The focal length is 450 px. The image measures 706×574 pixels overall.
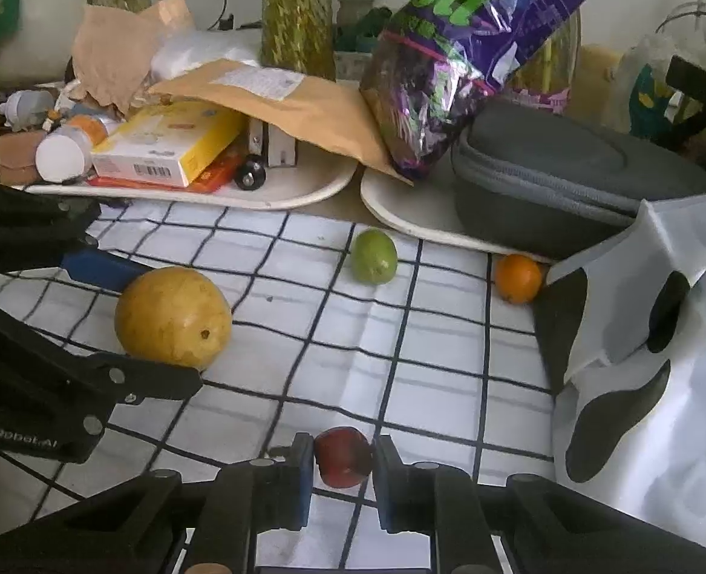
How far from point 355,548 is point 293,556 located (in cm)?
2.4

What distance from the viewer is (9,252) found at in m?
0.15

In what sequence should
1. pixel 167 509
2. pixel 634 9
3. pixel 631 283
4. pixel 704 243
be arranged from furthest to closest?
pixel 634 9, pixel 631 283, pixel 704 243, pixel 167 509

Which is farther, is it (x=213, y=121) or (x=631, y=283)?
(x=213, y=121)

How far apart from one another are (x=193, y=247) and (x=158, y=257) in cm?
2.5

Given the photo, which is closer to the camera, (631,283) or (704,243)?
(704,243)

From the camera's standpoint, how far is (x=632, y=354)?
0.19 meters

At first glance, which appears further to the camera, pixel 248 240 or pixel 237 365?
pixel 248 240

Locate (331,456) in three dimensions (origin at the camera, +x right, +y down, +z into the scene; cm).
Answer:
(-0.6, 5.1, 13.1)

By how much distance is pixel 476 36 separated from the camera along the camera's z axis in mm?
277

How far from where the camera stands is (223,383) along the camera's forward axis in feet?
0.69

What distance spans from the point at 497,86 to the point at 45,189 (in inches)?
15.07

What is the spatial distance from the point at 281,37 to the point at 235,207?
19.3cm

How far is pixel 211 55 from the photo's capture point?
39.0cm

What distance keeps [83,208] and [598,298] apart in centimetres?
36.7

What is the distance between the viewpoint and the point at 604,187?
0.22 meters

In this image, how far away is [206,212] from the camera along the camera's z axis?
0.32 meters

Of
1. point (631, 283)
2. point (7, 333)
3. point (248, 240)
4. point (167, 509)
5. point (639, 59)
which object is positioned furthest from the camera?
point (639, 59)

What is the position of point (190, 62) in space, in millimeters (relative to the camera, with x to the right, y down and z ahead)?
(-157, -226, 388)

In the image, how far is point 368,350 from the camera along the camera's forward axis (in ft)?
0.75

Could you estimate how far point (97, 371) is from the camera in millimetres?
140

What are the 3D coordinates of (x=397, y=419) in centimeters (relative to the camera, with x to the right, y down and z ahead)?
(2.1, 6.0, 19.9)

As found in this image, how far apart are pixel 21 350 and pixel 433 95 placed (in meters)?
0.29
